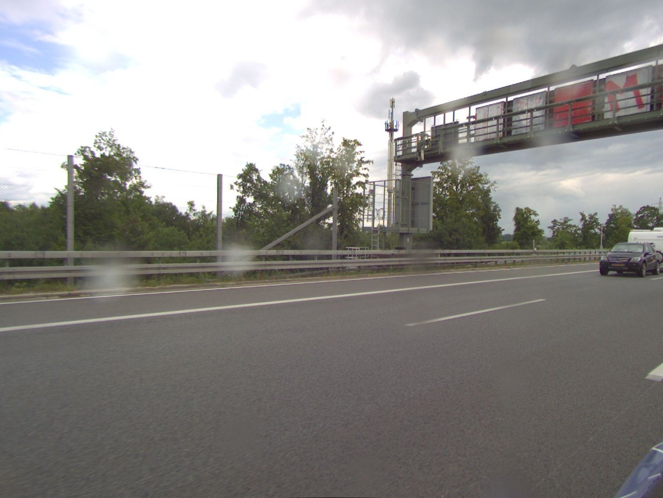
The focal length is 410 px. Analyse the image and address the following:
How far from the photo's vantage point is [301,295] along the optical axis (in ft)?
37.6

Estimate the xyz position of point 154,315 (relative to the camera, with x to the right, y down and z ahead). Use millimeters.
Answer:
(-3510, 1268, 8209)

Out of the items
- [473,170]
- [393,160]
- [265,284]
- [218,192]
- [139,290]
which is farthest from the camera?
[473,170]

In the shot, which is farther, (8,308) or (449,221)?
(449,221)

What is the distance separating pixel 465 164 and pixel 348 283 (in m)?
40.2

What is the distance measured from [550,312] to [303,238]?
23502 millimetres

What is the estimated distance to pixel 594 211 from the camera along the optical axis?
73.8m

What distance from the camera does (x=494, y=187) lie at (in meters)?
60.5

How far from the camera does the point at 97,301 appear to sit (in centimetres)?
1013

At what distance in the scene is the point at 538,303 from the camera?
1049cm

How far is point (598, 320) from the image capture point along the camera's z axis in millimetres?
8088

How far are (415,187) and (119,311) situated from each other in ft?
61.6

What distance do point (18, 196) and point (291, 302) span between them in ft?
29.4

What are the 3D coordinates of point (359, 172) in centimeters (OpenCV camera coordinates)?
(271, -712, 3953)

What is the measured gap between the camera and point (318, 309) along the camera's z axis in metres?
9.33

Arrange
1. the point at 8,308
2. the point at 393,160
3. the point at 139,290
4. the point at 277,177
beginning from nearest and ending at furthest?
the point at 8,308 → the point at 139,290 → the point at 393,160 → the point at 277,177

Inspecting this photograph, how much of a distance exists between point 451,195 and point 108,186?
3526cm

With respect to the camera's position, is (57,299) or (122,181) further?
(122,181)

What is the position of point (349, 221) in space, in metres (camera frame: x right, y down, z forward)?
(1.73, -2.43, 38.39)

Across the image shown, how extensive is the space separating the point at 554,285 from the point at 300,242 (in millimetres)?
19092

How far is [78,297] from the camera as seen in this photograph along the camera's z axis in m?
10.8

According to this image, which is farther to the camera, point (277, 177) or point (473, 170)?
point (473, 170)

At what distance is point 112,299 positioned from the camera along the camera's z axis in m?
10.5
